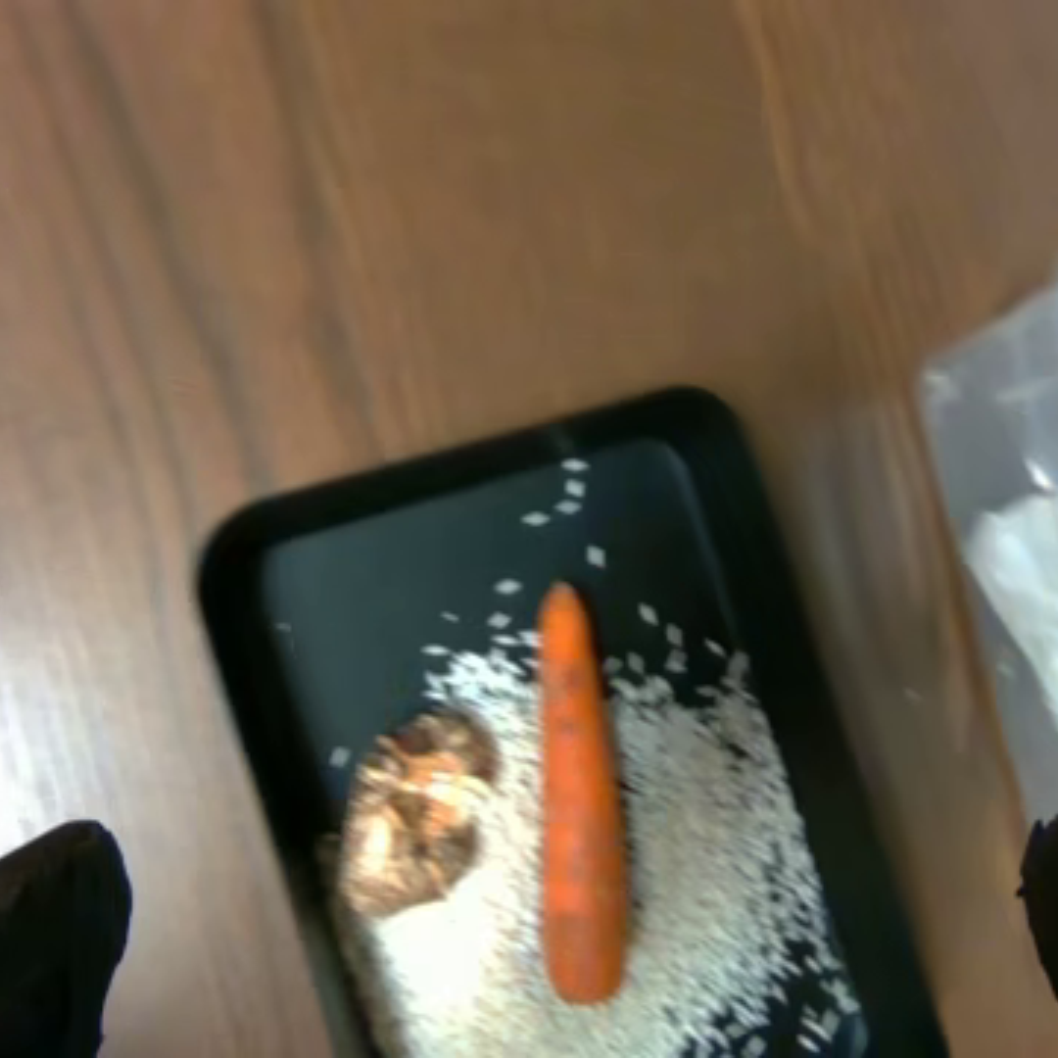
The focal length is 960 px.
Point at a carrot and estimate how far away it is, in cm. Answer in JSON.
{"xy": [583, 856], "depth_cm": 31.1}
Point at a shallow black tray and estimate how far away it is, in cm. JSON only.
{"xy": [342, 562], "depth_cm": 32.4}
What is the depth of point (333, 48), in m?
0.346
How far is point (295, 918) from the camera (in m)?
0.292
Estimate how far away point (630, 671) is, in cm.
34.6
